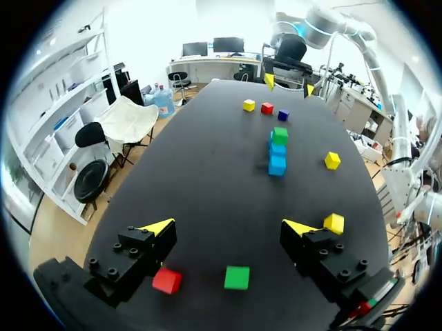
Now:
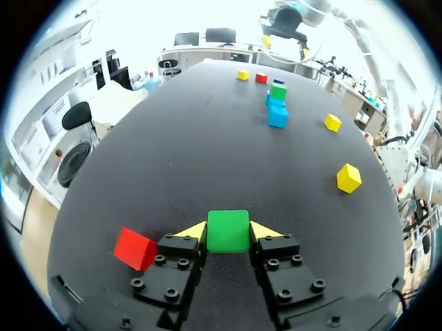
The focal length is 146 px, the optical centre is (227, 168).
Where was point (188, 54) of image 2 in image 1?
[196, 64]
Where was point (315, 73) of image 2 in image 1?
[323, 81]
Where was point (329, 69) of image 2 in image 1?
[337, 77]
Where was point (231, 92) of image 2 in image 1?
[236, 132]
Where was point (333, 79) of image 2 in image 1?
[341, 88]
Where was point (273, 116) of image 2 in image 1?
[273, 167]
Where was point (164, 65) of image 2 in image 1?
[174, 78]
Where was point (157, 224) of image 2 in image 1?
[178, 265]
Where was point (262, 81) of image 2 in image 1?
[267, 112]
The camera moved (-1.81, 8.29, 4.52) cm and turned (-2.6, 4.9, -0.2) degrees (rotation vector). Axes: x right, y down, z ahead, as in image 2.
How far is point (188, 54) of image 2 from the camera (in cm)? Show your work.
Same point in image 1: (196, 64)
Lens distortion: too large to triangulate
Estimated depth ≈ 245.3 cm
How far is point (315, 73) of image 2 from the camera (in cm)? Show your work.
Same point in image 1: (323, 81)
Lens distortion: too large to triangulate
Estimated depth ≈ 193.5 cm
